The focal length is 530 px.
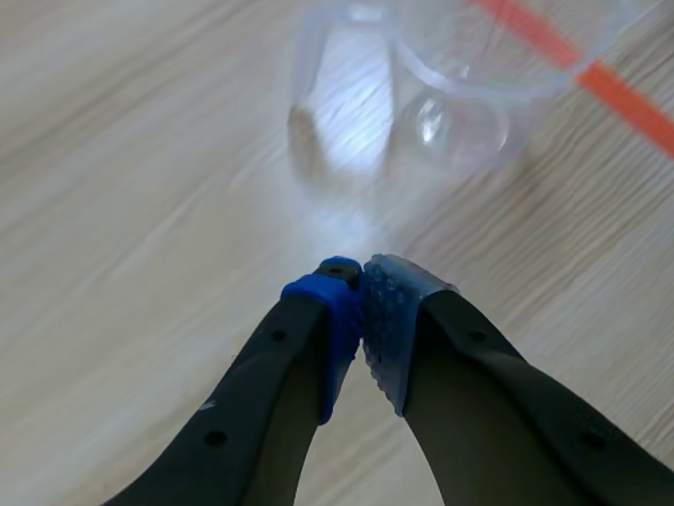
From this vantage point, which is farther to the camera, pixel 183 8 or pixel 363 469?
pixel 183 8

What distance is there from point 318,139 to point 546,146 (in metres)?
0.126

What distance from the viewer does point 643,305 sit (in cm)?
26.2

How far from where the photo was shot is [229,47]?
1.052 feet

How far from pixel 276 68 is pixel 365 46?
56mm

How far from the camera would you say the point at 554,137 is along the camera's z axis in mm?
296

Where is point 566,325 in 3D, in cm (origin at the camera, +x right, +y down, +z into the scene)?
(11.2, 3.6, 25.9)

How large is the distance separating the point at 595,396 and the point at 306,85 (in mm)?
226

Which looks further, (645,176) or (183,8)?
(183,8)

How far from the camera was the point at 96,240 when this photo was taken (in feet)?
0.905

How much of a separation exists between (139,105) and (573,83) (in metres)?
0.254

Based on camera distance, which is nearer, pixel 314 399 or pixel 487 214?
pixel 314 399

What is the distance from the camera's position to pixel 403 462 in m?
0.238

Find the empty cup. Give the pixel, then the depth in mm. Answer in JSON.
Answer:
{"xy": [476, 48], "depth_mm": 318}

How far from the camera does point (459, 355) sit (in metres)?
0.087

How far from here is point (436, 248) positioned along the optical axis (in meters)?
0.274

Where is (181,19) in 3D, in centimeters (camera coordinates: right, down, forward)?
(-9.8, -14.7, 32.9)

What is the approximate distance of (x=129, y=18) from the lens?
1.082 feet
